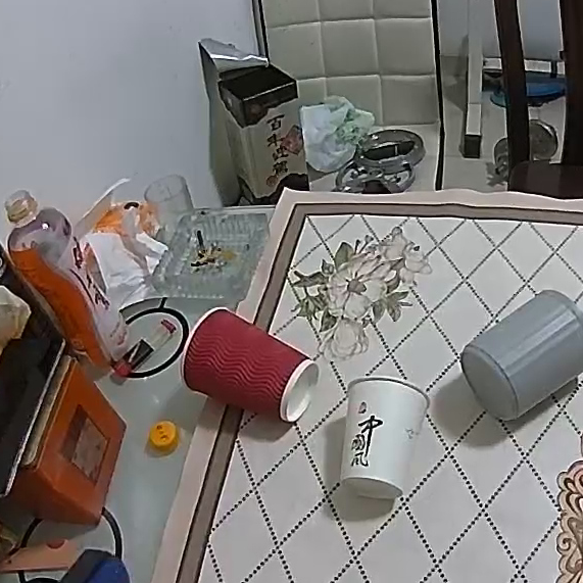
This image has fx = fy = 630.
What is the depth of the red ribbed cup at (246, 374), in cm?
59.1
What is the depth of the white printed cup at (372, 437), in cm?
53.1
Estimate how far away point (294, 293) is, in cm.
70.4
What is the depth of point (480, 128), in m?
2.081
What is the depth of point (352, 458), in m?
0.517
